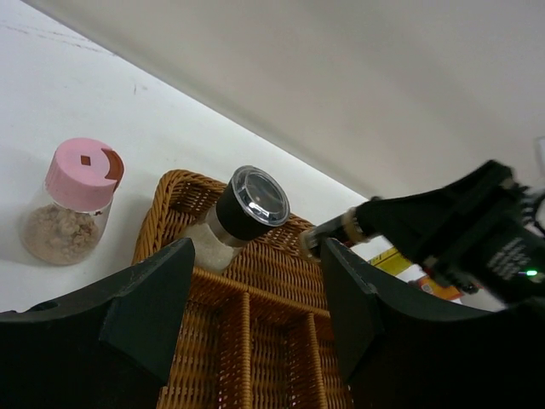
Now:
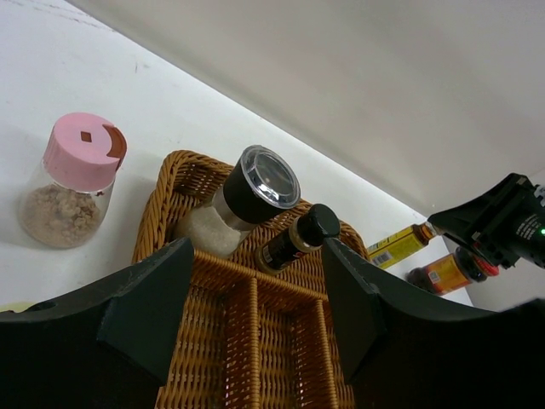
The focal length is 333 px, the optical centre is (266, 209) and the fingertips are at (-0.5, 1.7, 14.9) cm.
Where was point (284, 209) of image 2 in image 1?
[274, 226]
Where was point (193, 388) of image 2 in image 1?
[187, 400]
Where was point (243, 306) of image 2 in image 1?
[236, 320]
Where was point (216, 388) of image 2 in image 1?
[209, 402]
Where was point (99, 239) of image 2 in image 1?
[97, 255]
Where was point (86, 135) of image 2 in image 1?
[86, 159]
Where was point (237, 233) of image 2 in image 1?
[230, 249]
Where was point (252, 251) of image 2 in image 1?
[246, 266]
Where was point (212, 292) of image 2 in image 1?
[206, 307]
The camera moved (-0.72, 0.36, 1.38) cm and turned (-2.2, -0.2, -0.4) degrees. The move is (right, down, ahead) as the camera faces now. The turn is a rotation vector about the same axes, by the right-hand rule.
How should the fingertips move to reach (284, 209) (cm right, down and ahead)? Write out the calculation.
In image 1: (274, 226)
Lens distortion: small
With the camera's turn undone = (274, 226) rotated by (2.2, 0.2, 0.4) degrees = (275, 213)
Parallax in x = 275 - 284 = -9 px, too small to triangulate
Depth by eye ≈ 26.9 cm
Right of the camera = (x - centre x) × depth / focal length = (284 - 266) × 26.9 / 333 = 1.5 cm
Down from the camera = (y - centre y) × depth / focal length = (209 - 209) × 26.9 / 333 = 0.0 cm
Offset = (right, down, depth) - fingertips = (1.5, 0.0, 26.9) - (-0.5, 1.7, 14.9) = (2.0, -1.7, 12.0) cm
Between the fingers? no
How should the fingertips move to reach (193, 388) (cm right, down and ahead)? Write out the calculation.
In image 1: (187, 400)
Lens distortion: small
With the camera's turn undone = (187, 400) rotated by (2.2, 0.2, 0.4) degrees = (189, 383)
Parallax in y = 383 - 388 = -5 px, too small to triangulate
Depth by eye ≈ 27.1 cm
Right of the camera = (x - centre x) × depth / focal length = (193 - 266) × 27.1 / 333 = -5.9 cm
Down from the camera = (y - centre y) × depth / focal length = (388 - 209) × 27.1 / 333 = 14.6 cm
Offset = (right, down, depth) - fingertips = (-5.9, 14.6, 27.1) - (-0.5, 1.7, 14.9) = (-5.4, 12.9, 12.2) cm
Between the fingers? no
